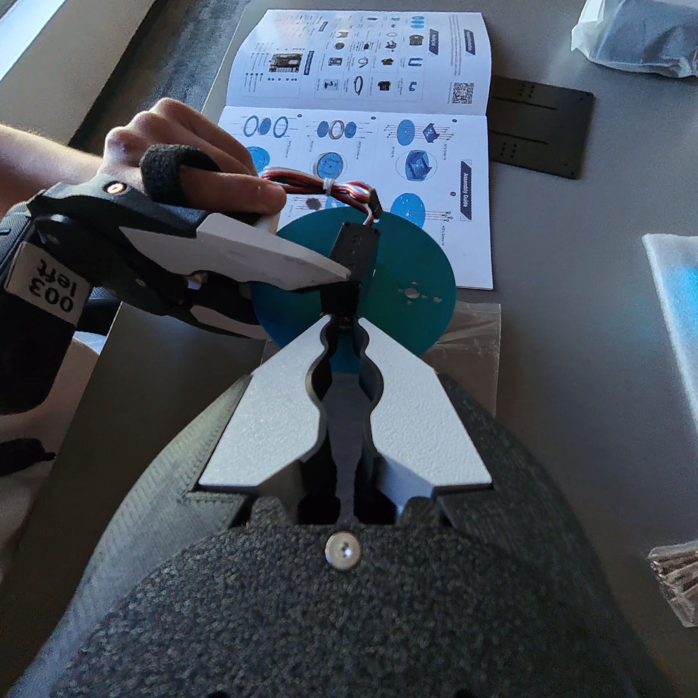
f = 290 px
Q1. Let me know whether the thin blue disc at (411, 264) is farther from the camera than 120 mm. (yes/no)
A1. Yes

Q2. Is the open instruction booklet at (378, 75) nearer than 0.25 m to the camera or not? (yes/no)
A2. No

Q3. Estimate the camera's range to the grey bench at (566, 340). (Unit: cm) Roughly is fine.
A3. 22

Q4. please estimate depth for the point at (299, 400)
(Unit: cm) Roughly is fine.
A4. 9

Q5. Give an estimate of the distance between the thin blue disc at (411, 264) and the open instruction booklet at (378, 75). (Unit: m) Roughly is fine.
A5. 0.28

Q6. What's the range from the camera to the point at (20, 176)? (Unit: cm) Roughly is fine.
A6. 22

